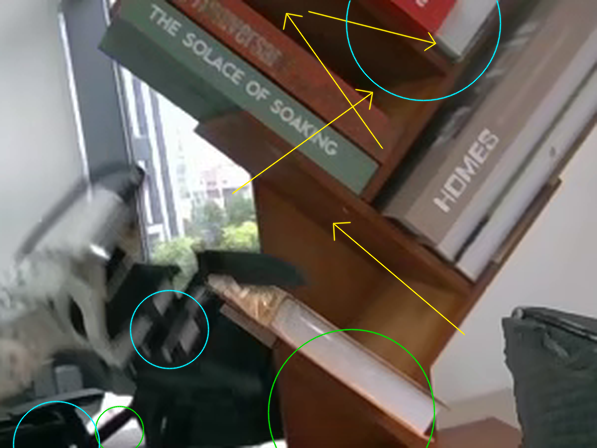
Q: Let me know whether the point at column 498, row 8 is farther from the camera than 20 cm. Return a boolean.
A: true
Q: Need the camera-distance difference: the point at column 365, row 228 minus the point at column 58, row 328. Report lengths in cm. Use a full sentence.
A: Depth-wise, the point at column 365, row 228 exceeds the point at column 58, row 328 by 17.6 cm.
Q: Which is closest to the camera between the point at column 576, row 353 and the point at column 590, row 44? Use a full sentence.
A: For the point at column 576, row 353 versus the point at column 590, row 44, closer to the camera is the point at column 576, row 353.
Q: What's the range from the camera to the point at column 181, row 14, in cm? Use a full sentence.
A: The camera sees the point at column 181, row 14 at a depth of 53.9 cm.
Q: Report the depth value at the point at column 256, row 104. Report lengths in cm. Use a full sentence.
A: Along the camera's viewing axis, the point at column 256, row 104 is 56.0 cm out.
